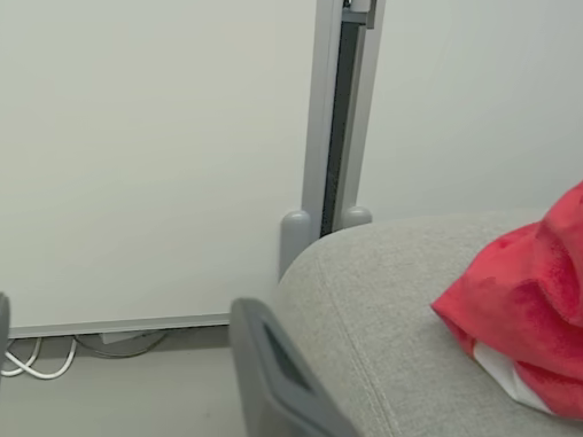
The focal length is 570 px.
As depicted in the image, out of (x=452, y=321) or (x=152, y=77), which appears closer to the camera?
(x=452, y=321)

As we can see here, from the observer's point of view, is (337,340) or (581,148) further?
(581,148)

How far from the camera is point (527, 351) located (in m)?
0.297

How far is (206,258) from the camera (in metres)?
0.795

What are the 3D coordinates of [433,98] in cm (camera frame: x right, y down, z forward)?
(16.3, -14.4, 77.4)

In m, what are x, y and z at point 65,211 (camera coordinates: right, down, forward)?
(-0.295, -0.014, 0.710)

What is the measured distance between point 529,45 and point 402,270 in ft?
1.465

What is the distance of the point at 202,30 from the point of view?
666 millimetres

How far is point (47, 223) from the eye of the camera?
2.329 ft

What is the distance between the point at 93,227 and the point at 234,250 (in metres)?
0.200

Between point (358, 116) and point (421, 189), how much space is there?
14.3 cm

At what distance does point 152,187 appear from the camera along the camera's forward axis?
2.390 ft

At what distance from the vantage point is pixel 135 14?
0.638m

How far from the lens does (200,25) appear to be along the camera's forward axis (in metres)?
0.663

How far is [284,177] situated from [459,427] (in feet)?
1.651

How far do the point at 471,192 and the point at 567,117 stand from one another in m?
0.137

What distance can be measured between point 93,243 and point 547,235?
0.577 m

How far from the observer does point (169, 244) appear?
2.527 ft

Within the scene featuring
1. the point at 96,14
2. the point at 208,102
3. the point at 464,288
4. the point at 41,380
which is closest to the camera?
the point at 464,288

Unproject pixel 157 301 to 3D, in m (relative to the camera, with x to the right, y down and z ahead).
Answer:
(-0.192, 0.119, 0.803)

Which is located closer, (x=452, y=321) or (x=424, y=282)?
(x=452, y=321)

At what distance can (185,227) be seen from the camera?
30.16 inches

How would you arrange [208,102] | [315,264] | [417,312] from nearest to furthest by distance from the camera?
[417,312]
[315,264]
[208,102]
